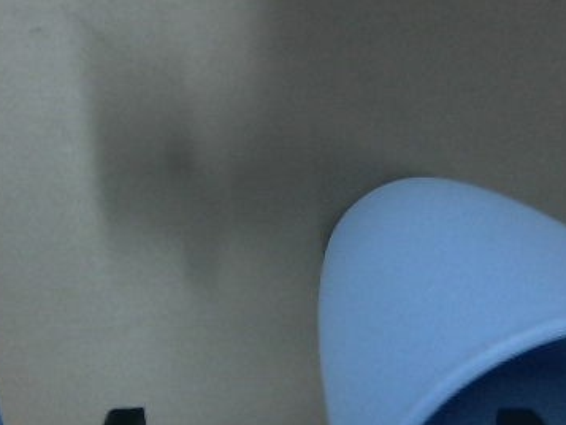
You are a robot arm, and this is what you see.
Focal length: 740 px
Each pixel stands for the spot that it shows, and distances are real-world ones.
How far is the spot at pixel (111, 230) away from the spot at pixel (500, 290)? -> approximately 118 mm
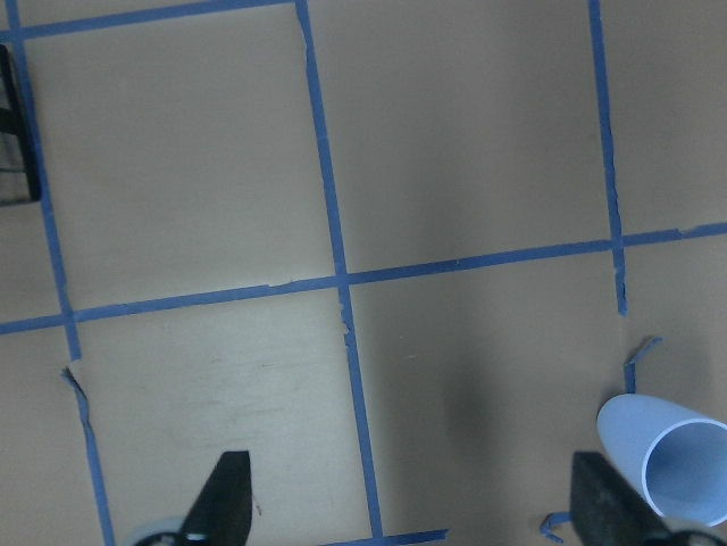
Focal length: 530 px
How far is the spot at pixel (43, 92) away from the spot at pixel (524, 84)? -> approximately 404 mm
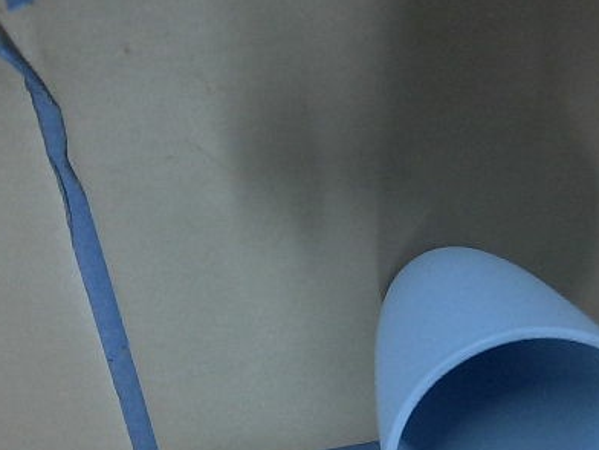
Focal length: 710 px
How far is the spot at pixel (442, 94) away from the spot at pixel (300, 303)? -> approximately 98 mm
